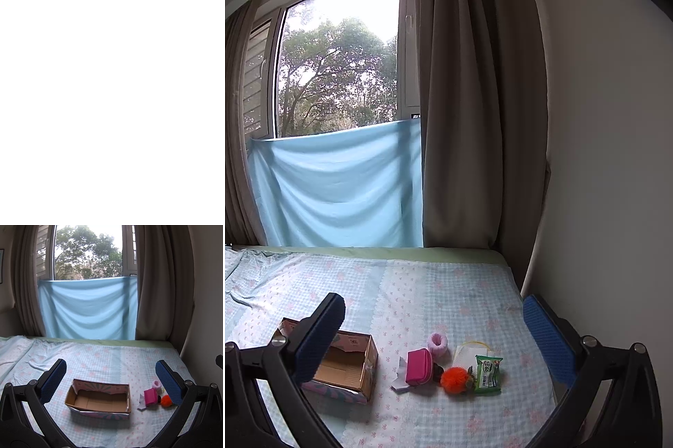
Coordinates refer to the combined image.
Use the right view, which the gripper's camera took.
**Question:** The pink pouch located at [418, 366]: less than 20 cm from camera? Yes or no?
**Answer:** no

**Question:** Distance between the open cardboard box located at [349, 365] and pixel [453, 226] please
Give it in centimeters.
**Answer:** 74.4 cm

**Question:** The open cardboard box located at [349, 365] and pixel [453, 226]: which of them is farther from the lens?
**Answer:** pixel [453, 226]

